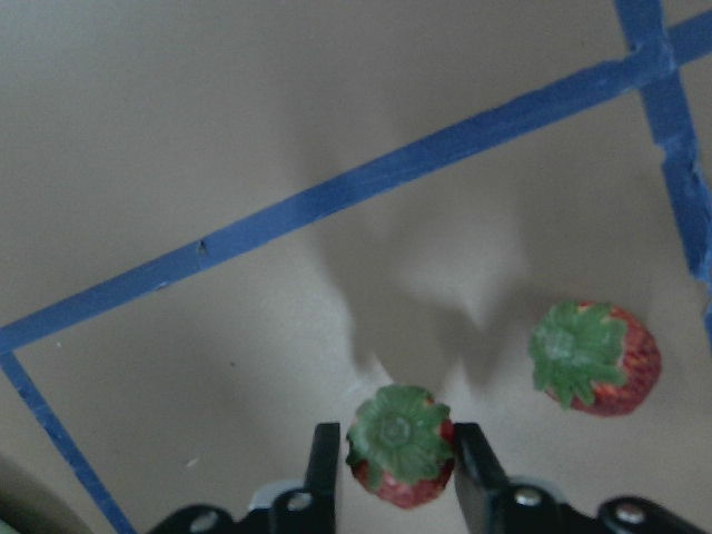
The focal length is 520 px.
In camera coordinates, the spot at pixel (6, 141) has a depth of 17 cm.
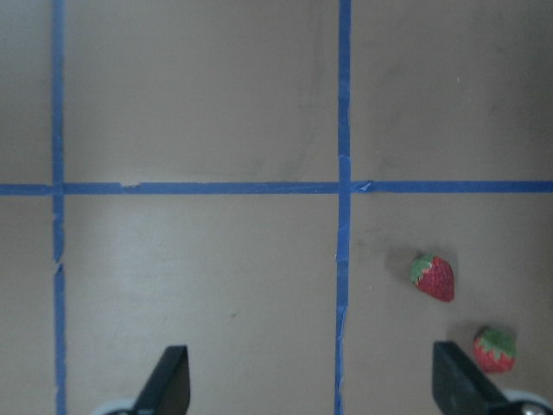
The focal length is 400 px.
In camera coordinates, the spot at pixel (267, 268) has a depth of 34 cm.
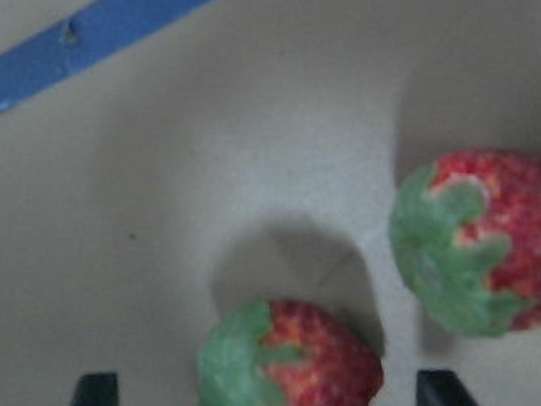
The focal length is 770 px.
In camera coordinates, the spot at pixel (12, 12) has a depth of 14 cm.
